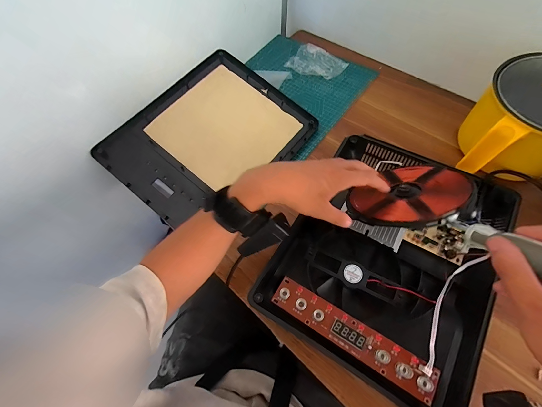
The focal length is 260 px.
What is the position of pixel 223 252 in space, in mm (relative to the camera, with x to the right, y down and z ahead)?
(-63, 65, 337)

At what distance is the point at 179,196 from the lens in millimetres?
469

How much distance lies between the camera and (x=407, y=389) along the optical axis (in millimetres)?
294

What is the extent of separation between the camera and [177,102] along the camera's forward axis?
0.521 m

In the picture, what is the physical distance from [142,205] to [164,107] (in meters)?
0.273

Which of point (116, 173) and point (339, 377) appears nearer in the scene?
point (339, 377)

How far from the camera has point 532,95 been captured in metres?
0.424

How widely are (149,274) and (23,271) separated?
1.422 ft

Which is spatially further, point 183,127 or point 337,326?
point 183,127

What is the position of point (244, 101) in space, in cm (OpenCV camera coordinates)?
(-5.5, -21.4, 53.6)

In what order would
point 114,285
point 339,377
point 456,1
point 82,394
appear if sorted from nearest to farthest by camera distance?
point 114,285, point 339,377, point 82,394, point 456,1

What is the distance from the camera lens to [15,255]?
499 mm

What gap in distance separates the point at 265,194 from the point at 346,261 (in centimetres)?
17.5

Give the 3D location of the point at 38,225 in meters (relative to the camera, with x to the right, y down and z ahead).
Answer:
(-0.450, 0.042, 0.493)

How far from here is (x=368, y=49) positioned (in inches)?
26.66

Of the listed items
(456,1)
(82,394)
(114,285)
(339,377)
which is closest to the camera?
(114,285)

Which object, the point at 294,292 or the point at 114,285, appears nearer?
the point at 114,285

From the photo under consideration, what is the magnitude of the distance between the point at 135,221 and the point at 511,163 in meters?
0.793

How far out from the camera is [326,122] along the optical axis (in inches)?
21.48

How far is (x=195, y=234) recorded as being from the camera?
314 millimetres

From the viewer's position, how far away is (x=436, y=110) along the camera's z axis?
1.735 ft

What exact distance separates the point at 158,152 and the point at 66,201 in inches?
8.30

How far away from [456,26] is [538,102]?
0.985 feet
